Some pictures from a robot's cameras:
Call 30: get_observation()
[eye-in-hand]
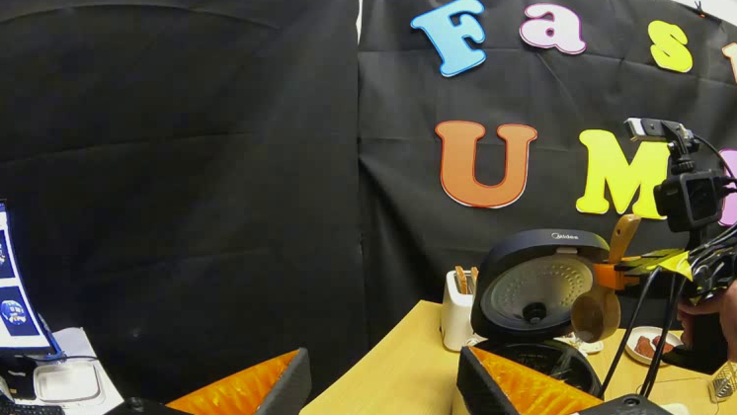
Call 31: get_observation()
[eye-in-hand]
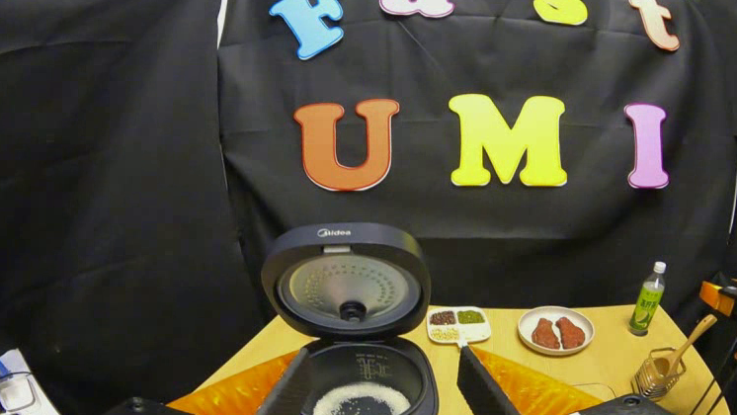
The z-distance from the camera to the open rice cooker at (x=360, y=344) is 0.45 metres.
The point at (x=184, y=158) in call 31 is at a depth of 0.82 metres.
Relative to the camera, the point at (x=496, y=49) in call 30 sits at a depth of 0.85 metres.
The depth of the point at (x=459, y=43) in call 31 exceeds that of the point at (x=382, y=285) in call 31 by 0.36 metres.
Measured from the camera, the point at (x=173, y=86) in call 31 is 0.75 metres away.
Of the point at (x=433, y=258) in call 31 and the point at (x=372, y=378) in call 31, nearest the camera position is the point at (x=372, y=378) in call 31.
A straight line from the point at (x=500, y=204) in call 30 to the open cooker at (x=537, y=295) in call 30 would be 0.53 metres long.
